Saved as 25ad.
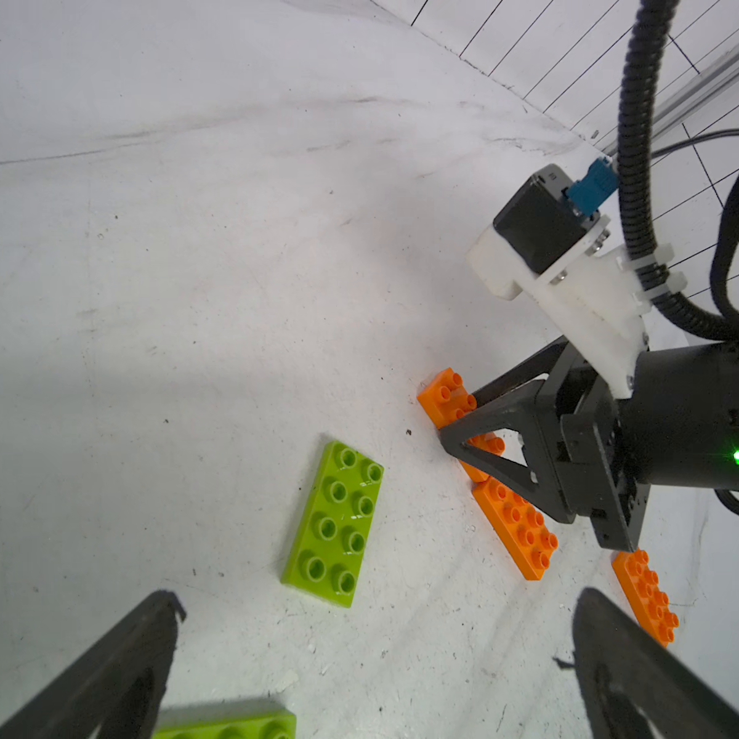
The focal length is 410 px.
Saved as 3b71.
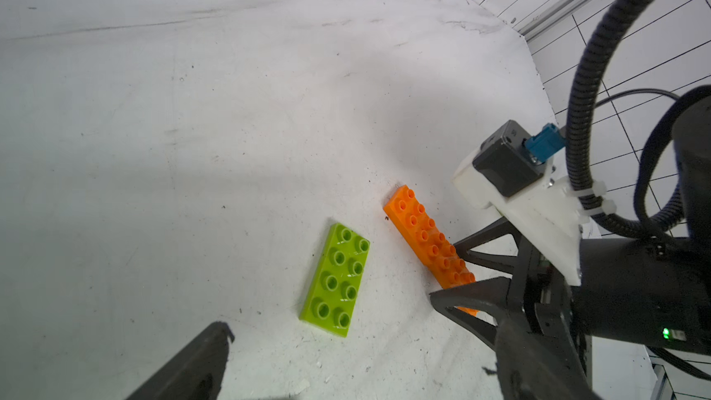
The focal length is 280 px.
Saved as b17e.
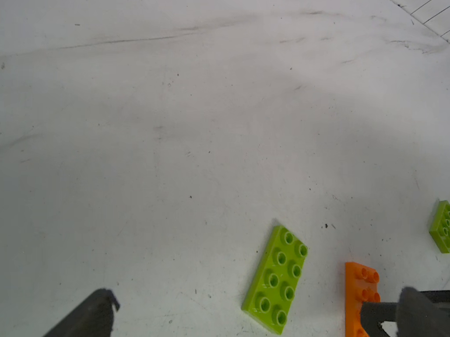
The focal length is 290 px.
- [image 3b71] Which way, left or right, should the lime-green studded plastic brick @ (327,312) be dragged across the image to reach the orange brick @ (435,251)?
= right
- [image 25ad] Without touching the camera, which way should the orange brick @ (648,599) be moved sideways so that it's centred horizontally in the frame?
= left
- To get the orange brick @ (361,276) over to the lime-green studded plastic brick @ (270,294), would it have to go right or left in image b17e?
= left
